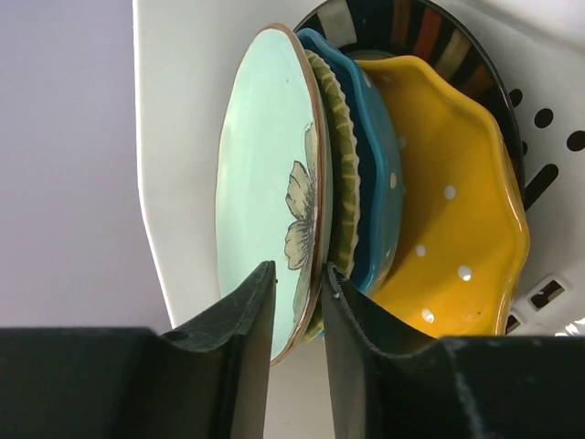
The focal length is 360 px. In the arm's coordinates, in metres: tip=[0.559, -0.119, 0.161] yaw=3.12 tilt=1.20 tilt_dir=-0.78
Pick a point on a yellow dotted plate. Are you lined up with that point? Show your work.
Yellow dotted plate: at (463, 241)
Going straight down, the gripper lands at: (359, 258)
Offset right in the image ≈ 0.015 m
Offset up in the image ≈ 0.005 m
Image right, in the arm's axes = (cos(yaw), sin(yaw)) = (cos(3.12), sin(3.12)) = (-1.000, 0.022)
Image up, in the arm's axes = (-sin(yaw), cos(yaw)) = (-0.022, -1.000)
Move = offset right × image right + offset up × image up = 0.015 × (-1.000, 0.022) + 0.005 × (-0.022, -1.000) = (-0.015, -0.005) m
Goal = tip + move = (0.559, -0.119) + (-0.015, -0.005) = (0.544, -0.124) m
Distance to move = √((-0.015)² + (-0.005)²) = 0.016 m
Lined up (within 0.02 m)? 0.016 < 0.02, so yes
